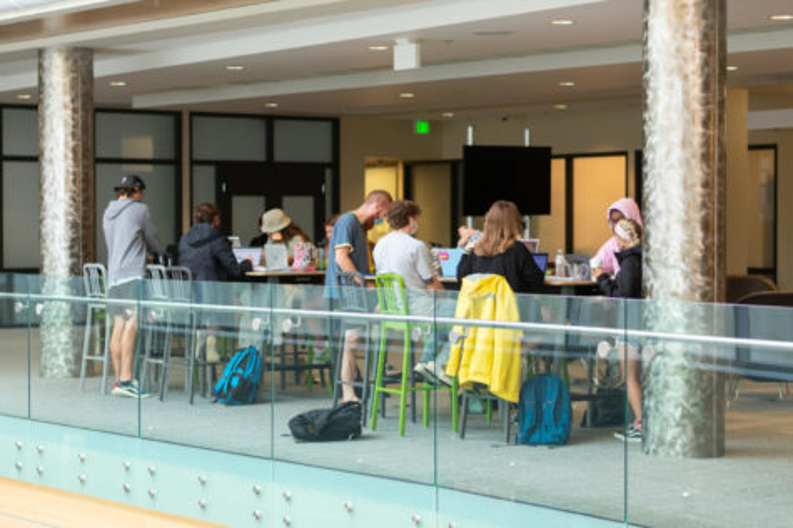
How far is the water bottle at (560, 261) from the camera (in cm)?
1125.0
